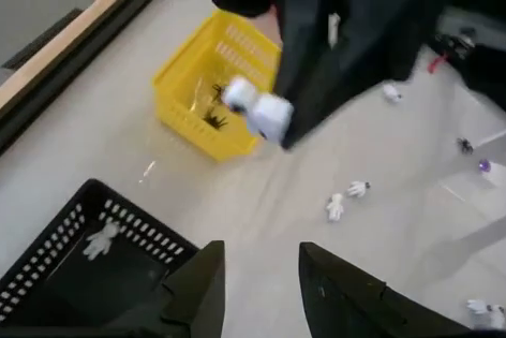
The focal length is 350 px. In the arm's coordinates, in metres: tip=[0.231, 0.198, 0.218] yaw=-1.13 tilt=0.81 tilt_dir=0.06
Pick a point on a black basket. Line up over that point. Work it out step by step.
Black basket: pixel (59, 290)
Going straight down, the gripper lands at: (151, 309)
Gap right in the image ≈ -0.075 m
Gap up in the image ≈ 0.011 m
Image right, in the arm's axes = (cos(yaw), sin(yaw)) = (cos(-1.13), sin(-1.13)) = (0.427, -0.904)
Image up, in the arm's axes = (-sin(yaw), cos(yaw)) = (0.904, 0.427)
Move = gap right · image right + gap up · image up = -0.075 · (0.427, -0.904) + 0.011 · (0.904, 0.427) = (-0.022, 0.072) m
New position = tip + move = (0.231, 0.198) + (-0.022, 0.072) = (0.209, 0.270) m
Distance to move = √((-0.022)² + 0.072²) = 0.075 m
Lined up to begin with (within 0.02 m)? 0.075 ≥ 0.02, so no
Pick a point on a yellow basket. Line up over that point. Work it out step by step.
Yellow basket: pixel (227, 49)
Going straight down, the gripper lands at: (151, 309)
Gap right in the image ≈ 0.059 m
Gap up in the image ≈ 0.297 m
Image right, in the arm's axes = (cos(yaw), sin(yaw)) = (cos(-1.13), sin(-1.13)) = (0.427, -0.904)
Image up, in the arm's axes = (-sin(yaw), cos(yaw)) = (0.904, 0.427)
Move = gap right · image right + gap up · image up = 0.059 · (0.427, -0.904) + 0.297 · (0.904, 0.427) = (0.294, 0.073) m
New position = tip + move = (0.231, 0.198) + (0.294, 0.073) = (0.525, 0.271) m
Distance to move = √(0.294² + 0.073²) = 0.303 m
Lined up to begin with (within 0.02 m)? 0.303 ≥ 0.02, so no
